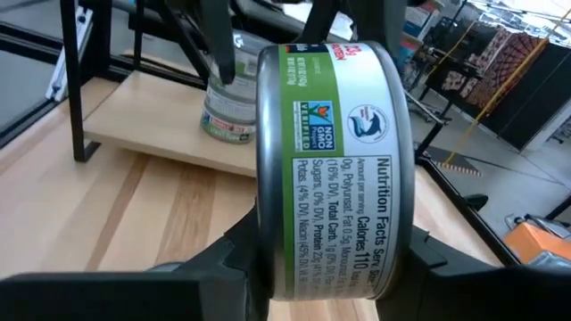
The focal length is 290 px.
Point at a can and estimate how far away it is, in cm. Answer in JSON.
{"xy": [335, 159], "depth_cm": 6.5}
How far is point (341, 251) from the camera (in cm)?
6.7
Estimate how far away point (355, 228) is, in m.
0.066
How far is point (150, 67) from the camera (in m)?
0.565
